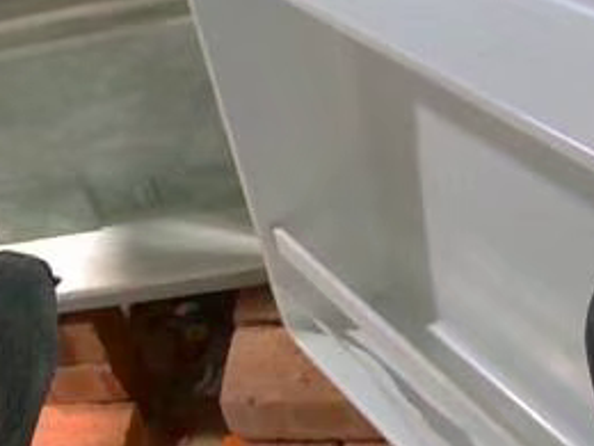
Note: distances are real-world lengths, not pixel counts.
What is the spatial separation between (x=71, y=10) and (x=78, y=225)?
240 mm

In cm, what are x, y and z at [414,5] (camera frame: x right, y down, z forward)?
(5.2, -9.6, 41.9)

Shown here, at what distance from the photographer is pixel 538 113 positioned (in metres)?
0.35

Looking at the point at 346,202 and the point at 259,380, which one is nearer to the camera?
the point at 346,202

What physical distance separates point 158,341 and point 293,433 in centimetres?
25.4

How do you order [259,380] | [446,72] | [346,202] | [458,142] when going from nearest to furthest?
[446,72] → [458,142] → [346,202] → [259,380]

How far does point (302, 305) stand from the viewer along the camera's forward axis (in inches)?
27.52

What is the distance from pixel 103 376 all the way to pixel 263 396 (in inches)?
8.96

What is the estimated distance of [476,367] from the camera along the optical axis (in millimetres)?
631

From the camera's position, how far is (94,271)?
90.1 cm

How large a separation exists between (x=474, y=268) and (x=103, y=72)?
40.6cm

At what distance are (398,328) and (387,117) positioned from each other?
180mm

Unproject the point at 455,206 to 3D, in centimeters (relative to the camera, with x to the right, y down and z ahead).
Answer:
(9.3, -0.9, 55.7)

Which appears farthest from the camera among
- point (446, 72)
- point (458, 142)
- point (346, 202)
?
point (346, 202)

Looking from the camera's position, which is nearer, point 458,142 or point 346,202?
point 458,142

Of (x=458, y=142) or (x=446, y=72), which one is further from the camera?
(x=458, y=142)

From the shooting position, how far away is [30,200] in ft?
3.01

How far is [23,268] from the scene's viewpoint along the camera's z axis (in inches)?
3.76

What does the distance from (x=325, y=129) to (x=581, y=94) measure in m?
0.25

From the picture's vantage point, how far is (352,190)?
610 millimetres

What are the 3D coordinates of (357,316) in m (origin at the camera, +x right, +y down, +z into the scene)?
(0.039, 0.063, 0.618)

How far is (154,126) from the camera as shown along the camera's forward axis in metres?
0.87

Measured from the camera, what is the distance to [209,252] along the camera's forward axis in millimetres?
889
